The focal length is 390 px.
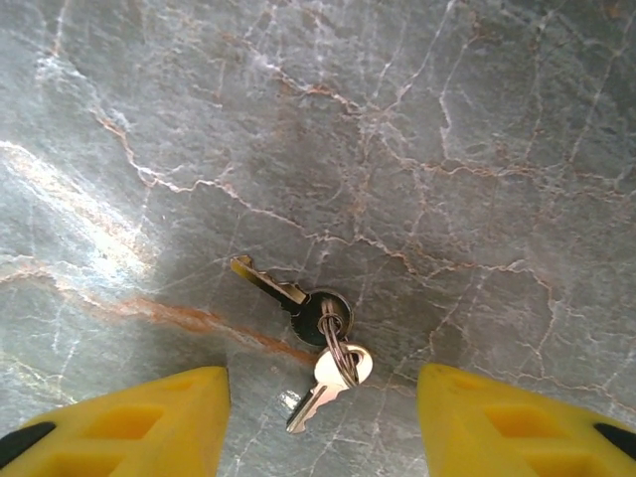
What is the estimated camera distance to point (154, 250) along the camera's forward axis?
0.083 meters

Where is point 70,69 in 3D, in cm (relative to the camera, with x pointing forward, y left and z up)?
(7.2, 4.7, 3.1)

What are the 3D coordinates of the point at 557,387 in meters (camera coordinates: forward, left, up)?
(0.099, -0.061, -0.039)

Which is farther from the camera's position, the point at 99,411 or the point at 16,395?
the point at 16,395

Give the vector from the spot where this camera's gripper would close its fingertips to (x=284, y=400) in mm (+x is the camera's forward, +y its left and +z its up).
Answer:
(2, 10, -6)

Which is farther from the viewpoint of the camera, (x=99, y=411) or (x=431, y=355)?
(x=431, y=355)

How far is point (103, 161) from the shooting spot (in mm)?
77

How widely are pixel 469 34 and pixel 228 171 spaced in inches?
2.14

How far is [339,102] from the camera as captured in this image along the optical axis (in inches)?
3.01

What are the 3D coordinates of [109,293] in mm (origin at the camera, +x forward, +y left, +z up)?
(85, 47, -13)

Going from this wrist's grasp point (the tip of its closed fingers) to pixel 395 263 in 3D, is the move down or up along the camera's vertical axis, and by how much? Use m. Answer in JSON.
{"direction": "up", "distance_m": 0.029}

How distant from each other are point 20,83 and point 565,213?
0.375 ft

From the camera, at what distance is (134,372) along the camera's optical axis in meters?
0.091

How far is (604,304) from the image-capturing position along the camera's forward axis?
93 millimetres

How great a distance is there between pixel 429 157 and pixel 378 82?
1.8 cm

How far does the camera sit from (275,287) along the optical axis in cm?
8.5

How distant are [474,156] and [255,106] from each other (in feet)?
0.151

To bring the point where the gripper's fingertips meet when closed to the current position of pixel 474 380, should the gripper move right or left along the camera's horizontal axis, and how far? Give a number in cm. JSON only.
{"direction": "right", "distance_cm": 3.1}

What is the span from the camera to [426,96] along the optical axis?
77 millimetres

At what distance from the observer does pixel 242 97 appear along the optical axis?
0.075 meters

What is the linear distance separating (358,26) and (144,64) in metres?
0.041

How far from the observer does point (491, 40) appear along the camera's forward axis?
0.246ft

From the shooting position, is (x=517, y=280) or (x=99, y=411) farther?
(x=517, y=280)

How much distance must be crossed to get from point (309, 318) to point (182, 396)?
0.099ft

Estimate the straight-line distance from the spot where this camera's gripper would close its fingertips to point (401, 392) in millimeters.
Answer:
20
